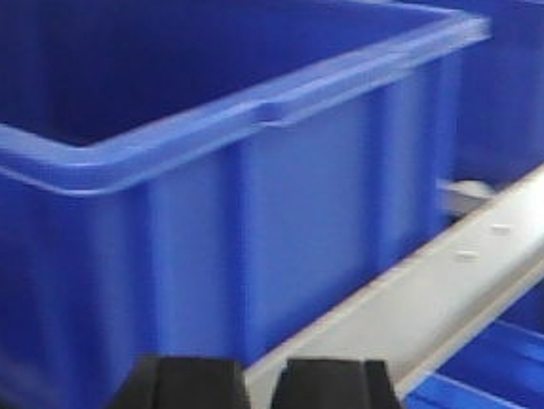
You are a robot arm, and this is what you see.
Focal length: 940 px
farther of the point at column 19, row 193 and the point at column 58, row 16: the point at column 58, row 16
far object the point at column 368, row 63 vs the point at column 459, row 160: the point at column 459, row 160
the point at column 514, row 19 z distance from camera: 77 cm
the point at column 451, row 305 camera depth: 69 cm
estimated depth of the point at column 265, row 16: 72 cm
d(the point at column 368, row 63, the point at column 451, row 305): 23 cm
